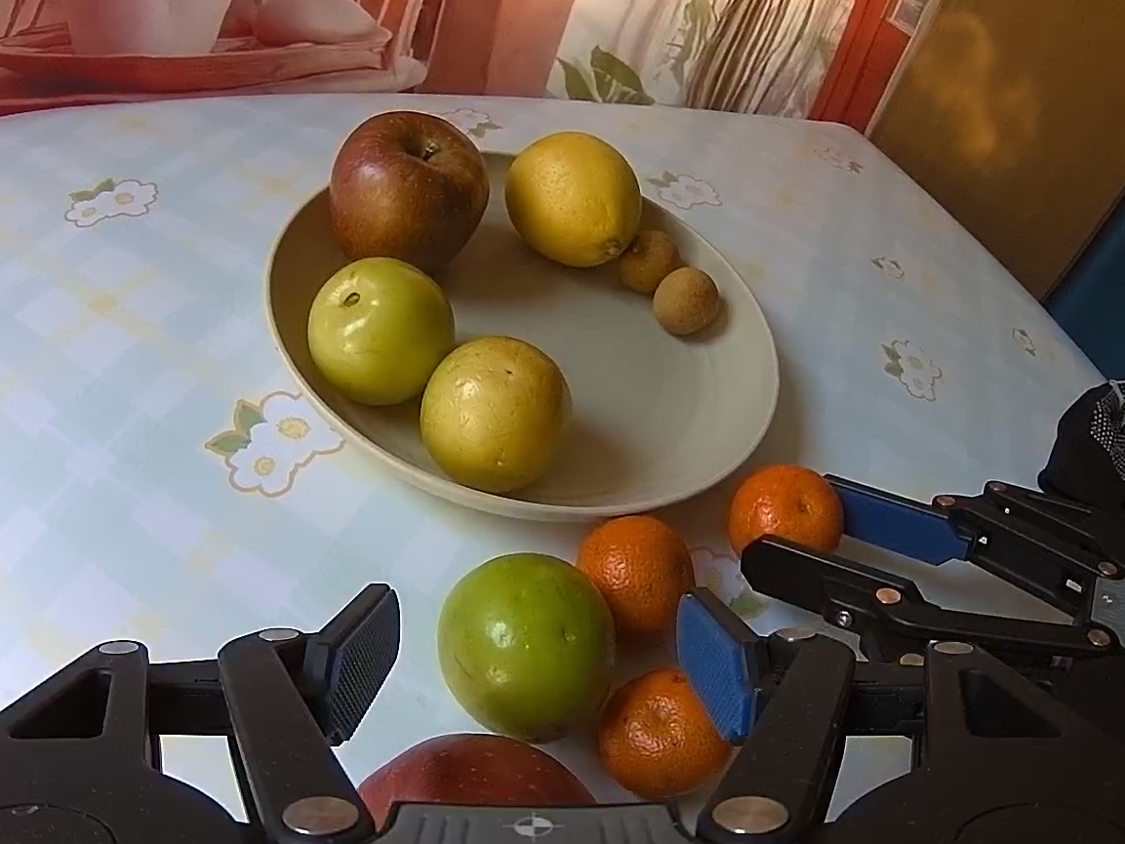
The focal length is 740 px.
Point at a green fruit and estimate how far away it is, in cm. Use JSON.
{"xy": [526, 647], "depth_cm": 16.3}
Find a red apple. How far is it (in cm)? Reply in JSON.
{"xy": [409, 188], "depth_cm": 24.3}
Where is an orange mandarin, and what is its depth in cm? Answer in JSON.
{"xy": [784, 510], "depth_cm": 21.3}
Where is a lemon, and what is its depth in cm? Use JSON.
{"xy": [572, 198], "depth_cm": 28.0}
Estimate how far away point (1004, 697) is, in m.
0.075
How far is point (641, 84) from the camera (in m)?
0.599
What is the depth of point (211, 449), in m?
0.219
